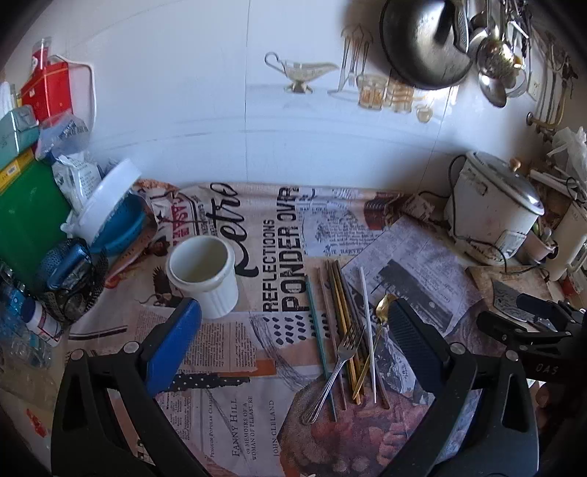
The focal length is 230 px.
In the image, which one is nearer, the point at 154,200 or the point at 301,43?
the point at 301,43

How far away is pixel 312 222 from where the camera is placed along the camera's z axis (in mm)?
471

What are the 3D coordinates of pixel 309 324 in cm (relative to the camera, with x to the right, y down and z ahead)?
(2.3, 12.7, 30.6)

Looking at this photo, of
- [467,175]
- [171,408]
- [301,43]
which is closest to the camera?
[171,408]

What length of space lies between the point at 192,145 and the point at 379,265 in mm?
433

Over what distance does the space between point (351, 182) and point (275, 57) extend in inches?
12.50

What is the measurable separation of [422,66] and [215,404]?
60.2 centimetres

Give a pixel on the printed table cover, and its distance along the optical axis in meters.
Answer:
(235, 371), 0.246 meters

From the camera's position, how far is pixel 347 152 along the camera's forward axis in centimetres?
44.5

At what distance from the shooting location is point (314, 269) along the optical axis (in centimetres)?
38.0

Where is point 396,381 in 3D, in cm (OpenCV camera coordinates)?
(14.3, 20.2, 24.2)

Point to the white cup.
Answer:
(202, 275)

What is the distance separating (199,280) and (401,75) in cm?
49.1

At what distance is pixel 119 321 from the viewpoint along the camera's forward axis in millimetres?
262

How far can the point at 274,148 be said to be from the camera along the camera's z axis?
0.425m

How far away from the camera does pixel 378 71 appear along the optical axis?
0.322 metres

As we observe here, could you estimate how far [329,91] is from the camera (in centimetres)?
35.3

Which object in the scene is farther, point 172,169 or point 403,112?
point 172,169

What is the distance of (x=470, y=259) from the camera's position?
41.8 centimetres
